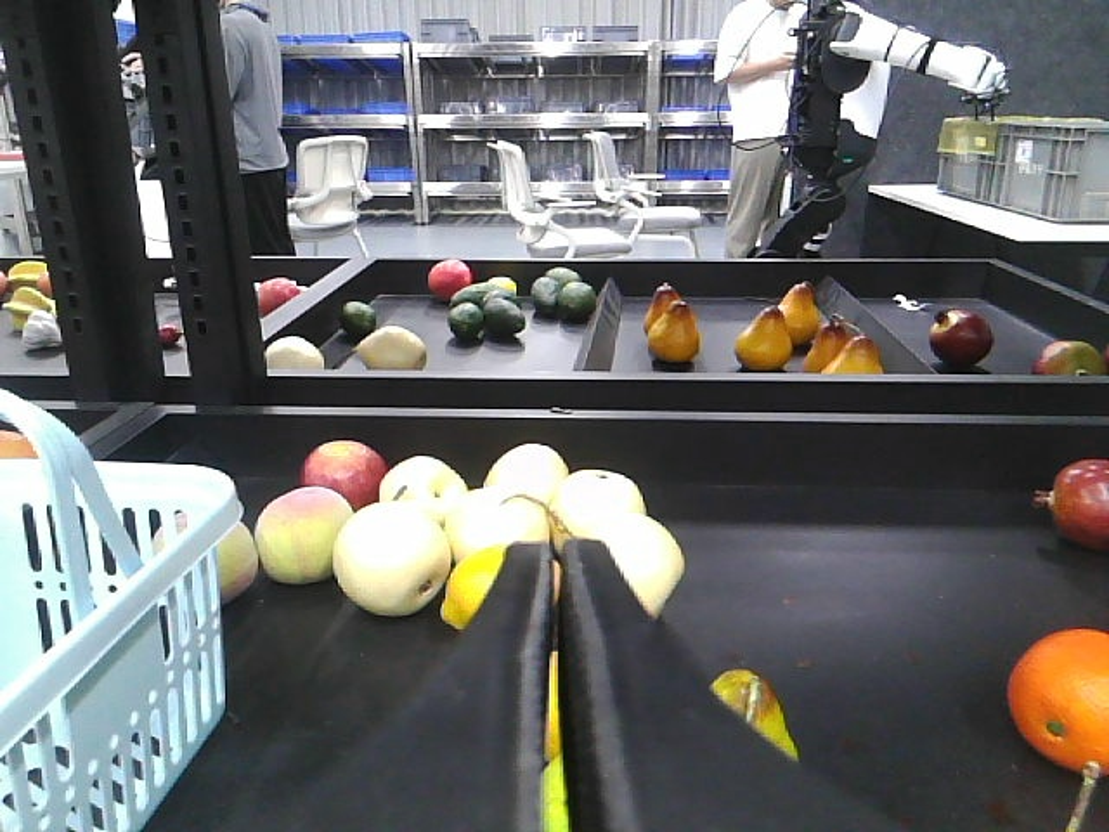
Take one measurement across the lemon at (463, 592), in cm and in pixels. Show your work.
Physical size: about 5.7 cm
Edge pixels: (448, 624), (486, 548)
Size in the image = sqrt((486 - 448)^2 + (624 - 548)^2) = 85 px
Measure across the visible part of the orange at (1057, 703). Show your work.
Physical size: about 7.2 cm
Edge pixels: (1057, 631), (1057, 763)
Size in the image = 763 - 631 = 132 px
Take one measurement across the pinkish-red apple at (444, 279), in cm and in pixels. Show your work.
Physical size: about 8.0 cm
Edge pixels: (430, 291), (464, 265)
Size in the image = sqrt((464 - 430)^2 + (291 - 265)^2) = 43 px
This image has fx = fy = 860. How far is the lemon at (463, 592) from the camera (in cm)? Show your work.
Distance from the camera = focal length * physical size / size in the image = 860 * 5.7 / 85 = 57.7 cm
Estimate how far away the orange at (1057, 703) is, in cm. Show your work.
Distance from the camera = focal length * physical size / size in the image = 860 * 7.2 / 132 = 46.9 cm
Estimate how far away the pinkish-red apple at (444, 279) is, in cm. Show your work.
Distance from the camera = focal length * physical size / size in the image = 860 * 8.0 / 43 = 160.0 cm
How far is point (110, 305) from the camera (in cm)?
90.5
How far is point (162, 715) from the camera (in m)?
0.454
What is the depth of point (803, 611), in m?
0.647
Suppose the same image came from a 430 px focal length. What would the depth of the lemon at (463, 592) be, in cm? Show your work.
Distance from the camera = focal length * physical size / size in the image = 430 * 5.7 / 85 = 28.8 cm
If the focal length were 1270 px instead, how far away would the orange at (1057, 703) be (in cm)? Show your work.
Distance from the camera = focal length * physical size / size in the image = 1270 * 7.2 / 132 = 69.3 cm
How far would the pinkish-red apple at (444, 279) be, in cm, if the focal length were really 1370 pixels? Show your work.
Distance from the camera = focal length * physical size / size in the image = 1370 * 8.0 / 43 = 254.9 cm
